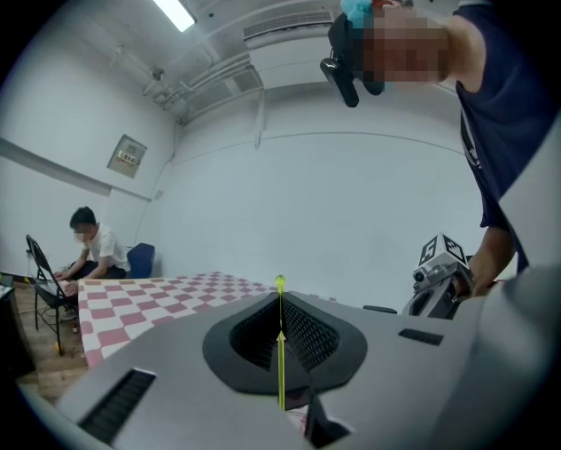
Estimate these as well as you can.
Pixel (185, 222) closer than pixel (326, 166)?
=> nope
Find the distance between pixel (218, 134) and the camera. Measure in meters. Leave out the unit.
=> 1.53
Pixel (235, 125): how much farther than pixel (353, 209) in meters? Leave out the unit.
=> 0.56
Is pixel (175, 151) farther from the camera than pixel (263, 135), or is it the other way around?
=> pixel (175, 151)
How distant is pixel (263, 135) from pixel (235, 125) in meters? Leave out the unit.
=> 0.56
